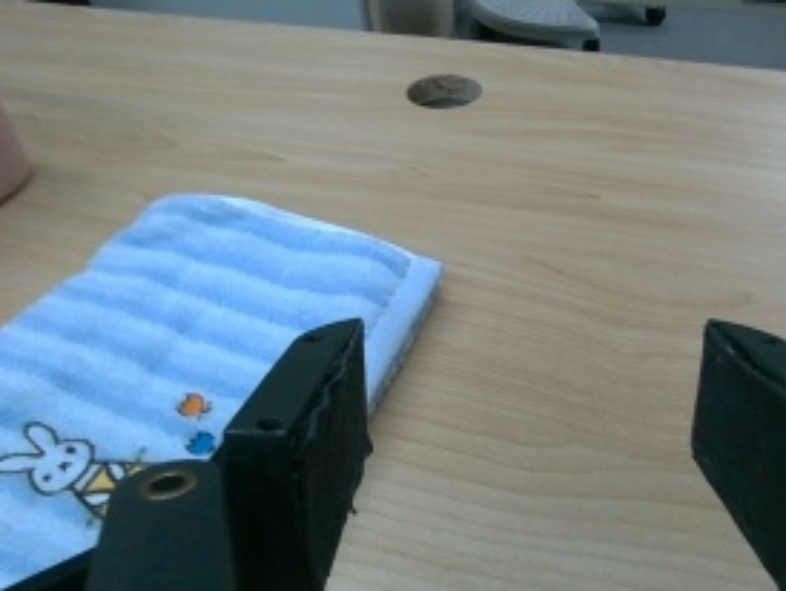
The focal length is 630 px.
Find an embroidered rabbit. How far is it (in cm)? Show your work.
Pixel: (61, 469)
Opposite edges: (58, 491), (80, 441)
Size in the image = sqrt((80 - 58)^2 + (491 - 441)^2) = 55 px
Physical size ≈ 1.6 cm
Depth = focal length * physical size / size in the image = 630 * 1.6 / 55 = 18.3 cm
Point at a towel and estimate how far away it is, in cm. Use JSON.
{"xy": [101, 388], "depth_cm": 21.1}
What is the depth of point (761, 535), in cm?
8.2
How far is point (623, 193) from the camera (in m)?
0.320
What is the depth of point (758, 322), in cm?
25.4
